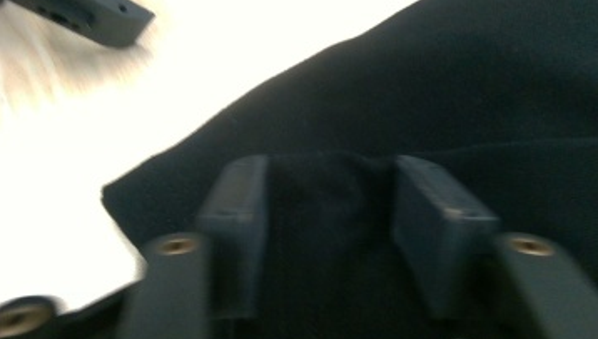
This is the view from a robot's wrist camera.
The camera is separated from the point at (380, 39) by 14.2cm.
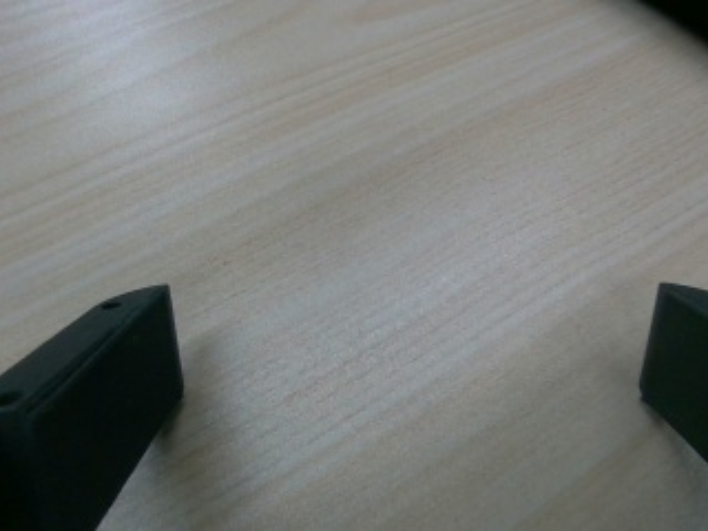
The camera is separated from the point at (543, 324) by 10.7cm.
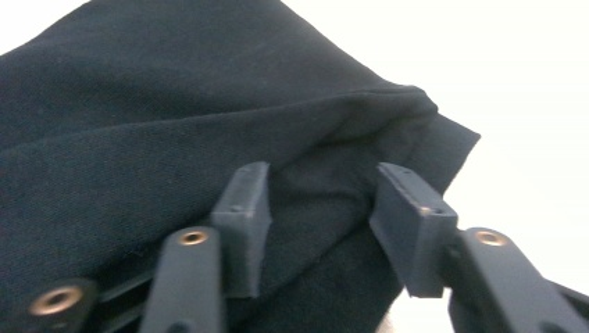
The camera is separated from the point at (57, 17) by 16.5cm.
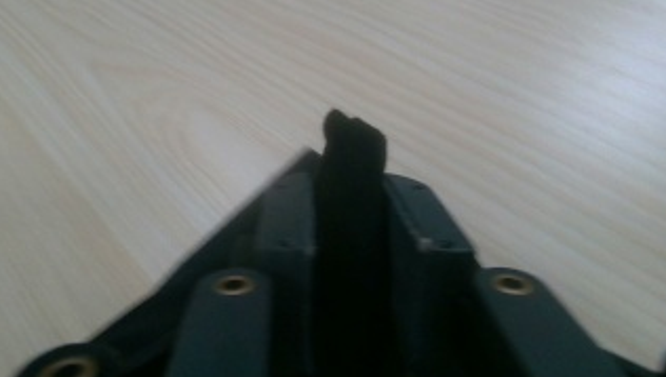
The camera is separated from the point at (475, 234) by 18.9cm.
